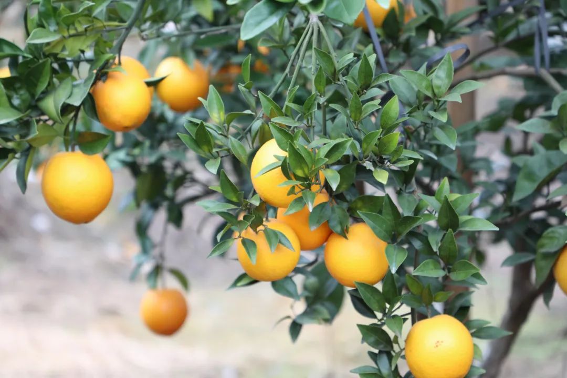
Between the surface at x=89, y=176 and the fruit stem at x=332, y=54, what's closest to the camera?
The fruit stem at x=332, y=54.
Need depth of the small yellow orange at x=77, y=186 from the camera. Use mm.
1012 millimetres.
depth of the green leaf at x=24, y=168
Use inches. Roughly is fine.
40 inches.
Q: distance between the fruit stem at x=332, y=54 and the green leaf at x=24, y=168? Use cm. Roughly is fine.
37 centimetres.
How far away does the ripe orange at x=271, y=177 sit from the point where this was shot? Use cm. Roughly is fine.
88 centimetres.
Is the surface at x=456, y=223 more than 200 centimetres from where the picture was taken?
No.
